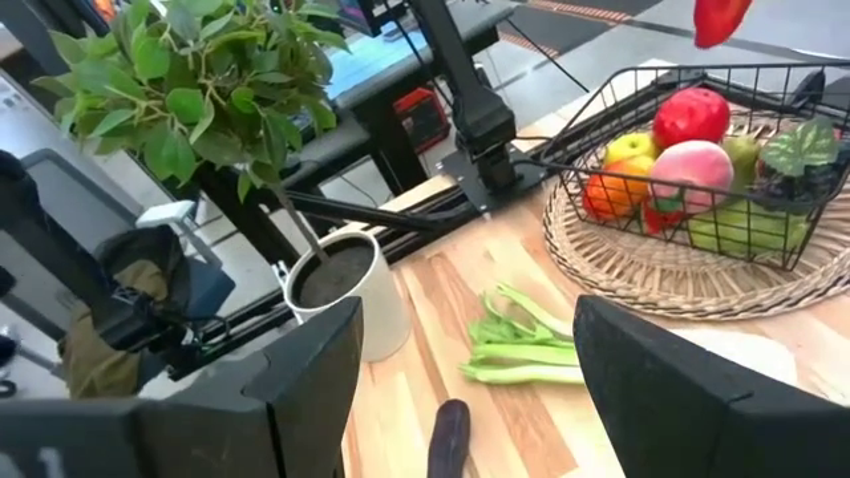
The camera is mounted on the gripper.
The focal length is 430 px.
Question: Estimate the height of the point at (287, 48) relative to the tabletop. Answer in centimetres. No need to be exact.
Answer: 38

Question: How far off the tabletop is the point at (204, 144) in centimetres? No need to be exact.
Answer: 36

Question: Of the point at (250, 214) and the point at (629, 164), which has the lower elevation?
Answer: point at (629, 164)

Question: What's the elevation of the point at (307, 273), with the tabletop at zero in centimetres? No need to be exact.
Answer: 13

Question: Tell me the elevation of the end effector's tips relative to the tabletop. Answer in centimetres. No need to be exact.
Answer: 36

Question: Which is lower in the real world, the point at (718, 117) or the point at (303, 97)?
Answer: point at (718, 117)

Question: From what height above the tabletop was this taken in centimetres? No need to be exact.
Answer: 44

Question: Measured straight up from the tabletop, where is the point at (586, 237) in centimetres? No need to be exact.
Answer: 0

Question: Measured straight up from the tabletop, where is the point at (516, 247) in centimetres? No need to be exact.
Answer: 0

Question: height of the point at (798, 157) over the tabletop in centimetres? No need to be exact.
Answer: 15

